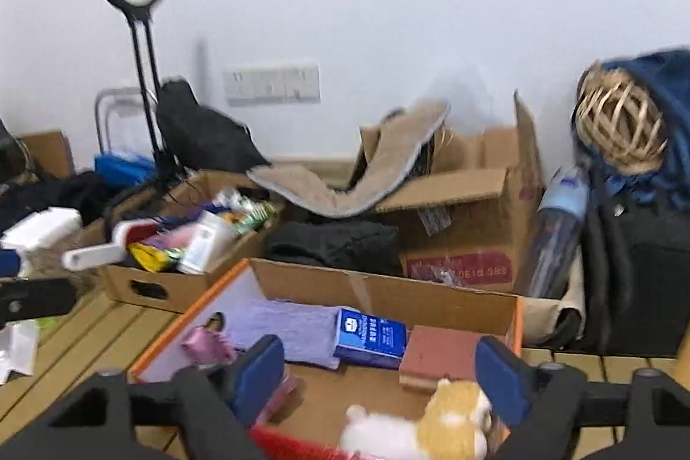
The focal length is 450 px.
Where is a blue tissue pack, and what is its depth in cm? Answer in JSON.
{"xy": [371, 336], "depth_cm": 44.3}
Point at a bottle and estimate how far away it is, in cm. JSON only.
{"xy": [558, 226], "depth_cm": 56.8}
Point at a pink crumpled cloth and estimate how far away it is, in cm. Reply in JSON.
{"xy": [202, 343], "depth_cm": 38.5}
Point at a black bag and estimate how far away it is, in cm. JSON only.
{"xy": [647, 268], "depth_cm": 57.9}
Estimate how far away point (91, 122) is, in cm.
115.4
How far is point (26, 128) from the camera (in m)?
1.23
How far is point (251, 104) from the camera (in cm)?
102.9
